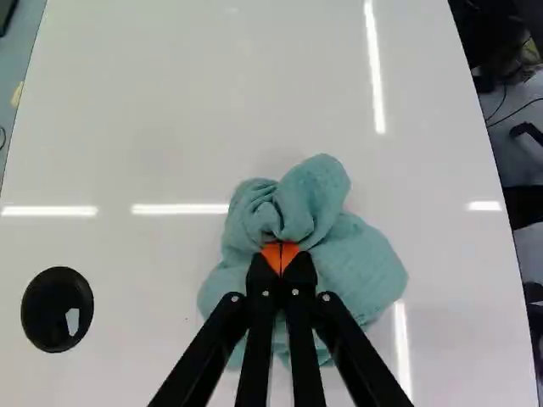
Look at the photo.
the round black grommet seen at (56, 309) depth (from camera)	20 centimetres
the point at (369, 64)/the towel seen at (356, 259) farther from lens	the point at (369, 64)
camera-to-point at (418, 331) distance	20 centimetres
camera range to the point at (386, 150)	24 centimetres
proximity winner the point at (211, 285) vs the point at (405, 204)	the point at (211, 285)
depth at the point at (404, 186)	23 centimetres
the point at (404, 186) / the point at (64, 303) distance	38 centimetres
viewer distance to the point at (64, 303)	20 centimetres
